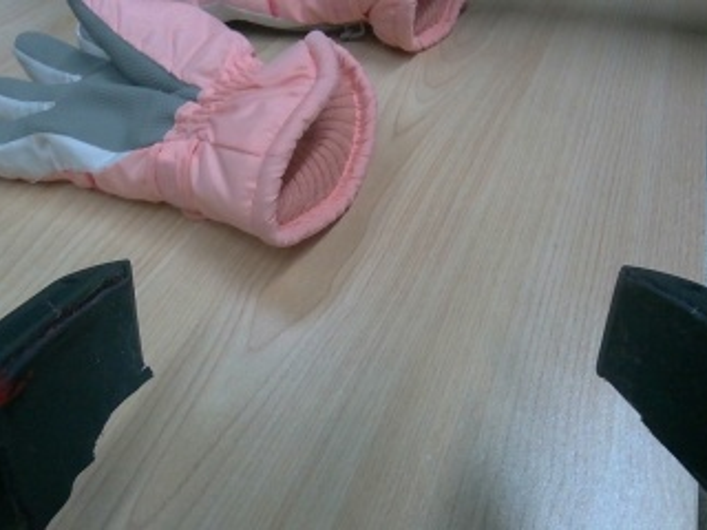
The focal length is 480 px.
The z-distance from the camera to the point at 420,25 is 28.5 centimetres.
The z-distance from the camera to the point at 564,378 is 14.7 centimetres.
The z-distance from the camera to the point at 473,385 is 14.6 centimetres.
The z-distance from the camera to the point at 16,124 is 20.9 centimetres.
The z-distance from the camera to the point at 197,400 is 14.5 centimetres.
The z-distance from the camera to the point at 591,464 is 13.0 centimetres.
